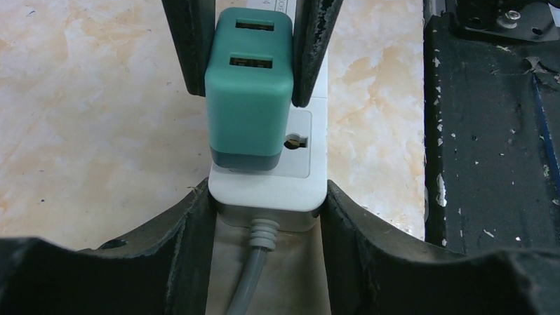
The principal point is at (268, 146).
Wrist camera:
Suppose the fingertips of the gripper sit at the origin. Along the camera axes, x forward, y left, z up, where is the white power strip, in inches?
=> (-1.2, -0.2, 0.0)
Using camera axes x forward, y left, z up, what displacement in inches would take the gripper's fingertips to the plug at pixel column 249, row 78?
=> (-2.6, 0.2, 1.5)
